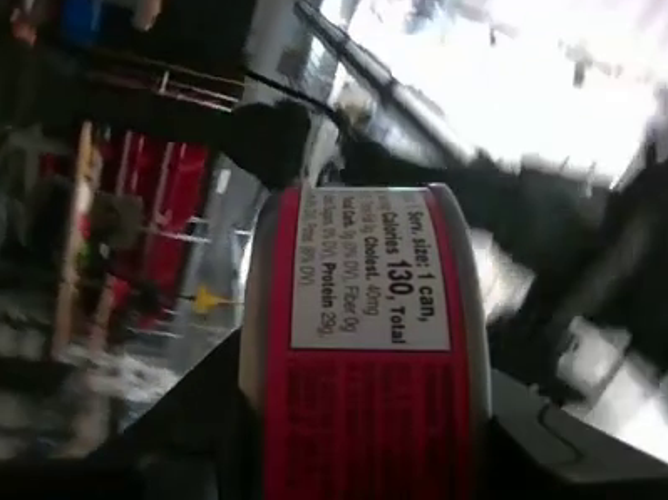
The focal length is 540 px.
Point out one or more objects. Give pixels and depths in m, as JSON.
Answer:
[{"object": "red side wall", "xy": [372, 375], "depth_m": 0.075}]

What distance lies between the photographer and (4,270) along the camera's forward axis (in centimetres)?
323.6

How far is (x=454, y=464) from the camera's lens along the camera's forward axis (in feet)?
0.239

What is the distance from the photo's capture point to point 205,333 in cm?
450.7

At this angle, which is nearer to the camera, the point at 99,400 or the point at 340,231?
the point at 340,231

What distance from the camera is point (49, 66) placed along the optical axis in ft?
1.439

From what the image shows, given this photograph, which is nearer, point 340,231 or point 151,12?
point 340,231

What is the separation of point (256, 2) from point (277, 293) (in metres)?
4.313

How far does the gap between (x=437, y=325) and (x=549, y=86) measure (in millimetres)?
3707

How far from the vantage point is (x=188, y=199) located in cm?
425.9

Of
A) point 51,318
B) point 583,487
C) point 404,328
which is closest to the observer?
point 583,487

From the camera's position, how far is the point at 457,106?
12.453 ft

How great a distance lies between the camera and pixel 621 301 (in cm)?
25.2

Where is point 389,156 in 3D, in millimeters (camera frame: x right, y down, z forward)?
(47, -82, 479)

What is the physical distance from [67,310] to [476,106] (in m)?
3.014

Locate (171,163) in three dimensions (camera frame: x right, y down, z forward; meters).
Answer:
(-1.259, -0.672, 4.090)

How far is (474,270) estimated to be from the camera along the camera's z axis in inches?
3.37

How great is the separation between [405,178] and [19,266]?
3.502 m
